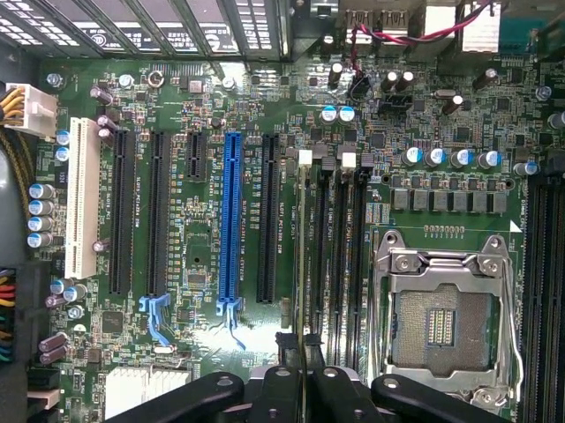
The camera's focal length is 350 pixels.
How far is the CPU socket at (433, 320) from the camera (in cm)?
18.5
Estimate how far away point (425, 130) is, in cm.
18.9
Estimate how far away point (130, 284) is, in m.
0.196
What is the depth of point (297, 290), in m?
0.190
